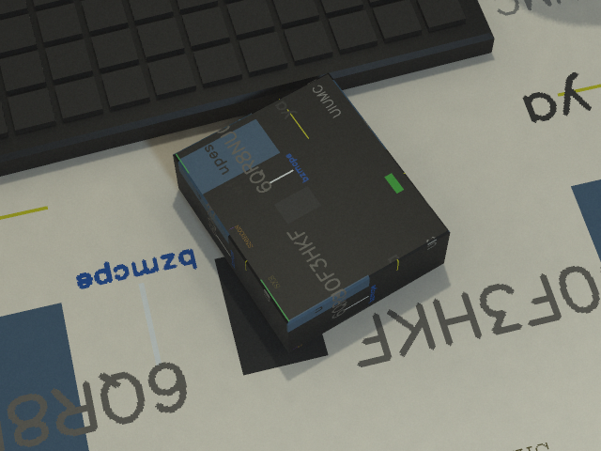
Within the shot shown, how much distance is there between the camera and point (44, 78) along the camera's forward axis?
1.773ft

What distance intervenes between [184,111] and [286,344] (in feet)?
0.347

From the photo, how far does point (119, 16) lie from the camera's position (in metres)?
0.555

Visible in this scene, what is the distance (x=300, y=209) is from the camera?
0.500m

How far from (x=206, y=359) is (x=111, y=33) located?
143 mm

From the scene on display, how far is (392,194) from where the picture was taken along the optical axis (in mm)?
503

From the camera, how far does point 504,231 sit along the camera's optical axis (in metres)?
0.526

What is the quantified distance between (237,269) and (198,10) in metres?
0.117

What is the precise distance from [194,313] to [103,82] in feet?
0.335

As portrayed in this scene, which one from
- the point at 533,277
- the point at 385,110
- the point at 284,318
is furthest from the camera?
the point at 385,110

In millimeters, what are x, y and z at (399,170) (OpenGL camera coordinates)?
(37, 21, -508)

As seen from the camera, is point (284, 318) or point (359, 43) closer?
point (284, 318)

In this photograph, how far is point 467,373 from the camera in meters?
0.499

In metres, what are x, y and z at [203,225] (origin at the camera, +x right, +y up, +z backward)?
(-0.038, 0.000, -0.527)

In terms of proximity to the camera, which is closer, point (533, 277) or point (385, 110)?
point (533, 277)

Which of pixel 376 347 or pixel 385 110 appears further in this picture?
pixel 385 110

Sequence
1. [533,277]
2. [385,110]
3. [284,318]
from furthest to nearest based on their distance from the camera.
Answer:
[385,110], [533,277], [284,318]

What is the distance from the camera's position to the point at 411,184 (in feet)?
1.657

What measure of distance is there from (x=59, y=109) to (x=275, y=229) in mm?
107

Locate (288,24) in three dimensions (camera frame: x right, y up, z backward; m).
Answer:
(-0.005, 0.082, -0.554)

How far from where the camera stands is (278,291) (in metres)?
0.485

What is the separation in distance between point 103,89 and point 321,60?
0.290 ft

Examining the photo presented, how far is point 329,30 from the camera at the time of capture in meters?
0.554
